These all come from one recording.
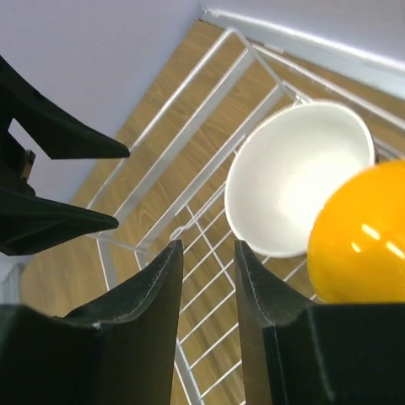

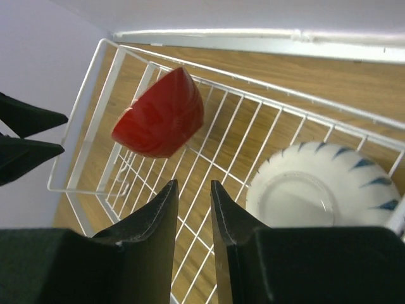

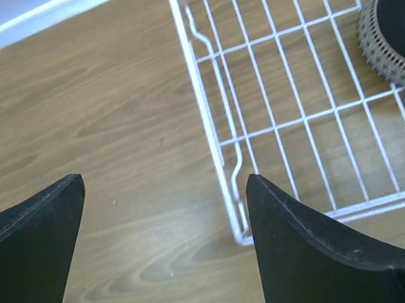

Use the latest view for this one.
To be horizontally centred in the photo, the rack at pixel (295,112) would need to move left.
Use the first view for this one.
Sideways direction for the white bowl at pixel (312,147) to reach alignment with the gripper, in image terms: left.
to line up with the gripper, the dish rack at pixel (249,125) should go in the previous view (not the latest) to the left.
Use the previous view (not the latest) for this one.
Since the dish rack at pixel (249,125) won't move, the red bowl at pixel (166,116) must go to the right in the image to meet it.
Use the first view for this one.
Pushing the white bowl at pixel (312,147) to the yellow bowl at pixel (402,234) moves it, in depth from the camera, closer
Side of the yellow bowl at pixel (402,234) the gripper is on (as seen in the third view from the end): left
